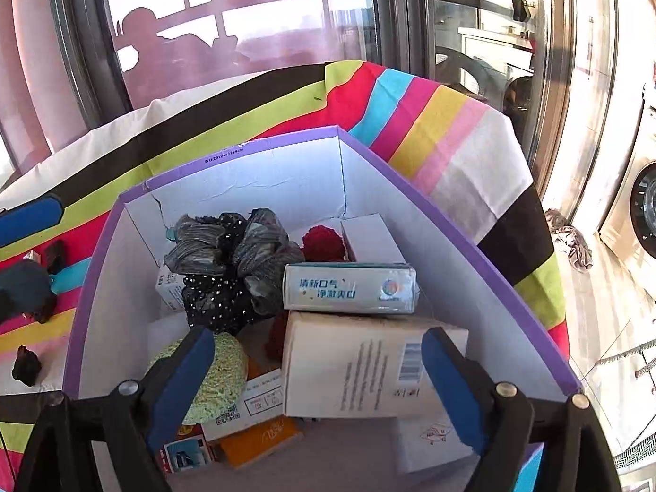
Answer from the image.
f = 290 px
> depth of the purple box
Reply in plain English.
Roughly 0.14 metres.
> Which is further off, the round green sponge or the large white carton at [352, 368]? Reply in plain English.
The round green sponge is more distant.
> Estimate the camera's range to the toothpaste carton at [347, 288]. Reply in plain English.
0.15 metres.
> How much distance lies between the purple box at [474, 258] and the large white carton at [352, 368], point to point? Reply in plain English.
~0.09 metres
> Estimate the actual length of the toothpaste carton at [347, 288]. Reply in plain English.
About 0.07 metres, I think.
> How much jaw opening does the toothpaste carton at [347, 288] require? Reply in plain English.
That'd be about 0.03 metres.
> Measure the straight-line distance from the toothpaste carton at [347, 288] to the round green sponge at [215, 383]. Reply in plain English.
approx 0.10 metres
